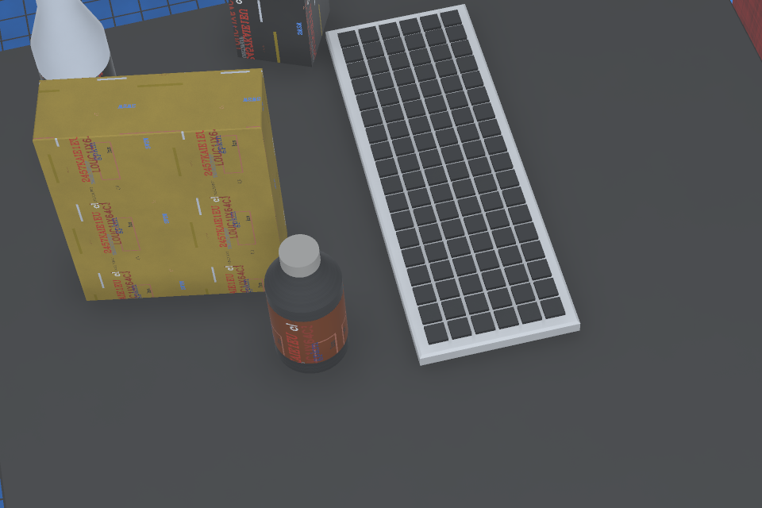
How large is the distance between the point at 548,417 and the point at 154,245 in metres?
0.333

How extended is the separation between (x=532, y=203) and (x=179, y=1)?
1168 millimetres

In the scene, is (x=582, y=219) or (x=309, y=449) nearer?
(x=309, y=449)

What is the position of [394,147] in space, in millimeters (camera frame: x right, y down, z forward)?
(12, -91, 1412)

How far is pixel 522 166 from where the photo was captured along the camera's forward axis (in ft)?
4.591

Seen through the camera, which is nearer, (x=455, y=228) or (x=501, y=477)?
(x=501, y=477)

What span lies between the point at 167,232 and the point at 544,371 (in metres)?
0.312

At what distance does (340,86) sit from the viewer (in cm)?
146.2

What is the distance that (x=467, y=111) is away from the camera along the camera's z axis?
1431mm

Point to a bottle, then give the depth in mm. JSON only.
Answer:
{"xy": [306, 306], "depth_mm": 1233}

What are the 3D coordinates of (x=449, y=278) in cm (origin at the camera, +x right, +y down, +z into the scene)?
(5.5, 1.9, 133.5)

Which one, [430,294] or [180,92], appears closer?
[180,92]

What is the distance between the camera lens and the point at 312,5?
4.772 ft

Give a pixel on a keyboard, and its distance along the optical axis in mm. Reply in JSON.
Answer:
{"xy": [448, 186], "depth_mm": 1385}

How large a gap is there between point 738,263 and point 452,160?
251mm

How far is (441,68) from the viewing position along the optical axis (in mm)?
1461

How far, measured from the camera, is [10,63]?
151.0 centimetres

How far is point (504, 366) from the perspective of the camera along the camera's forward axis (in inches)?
51.24

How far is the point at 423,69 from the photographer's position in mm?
1462
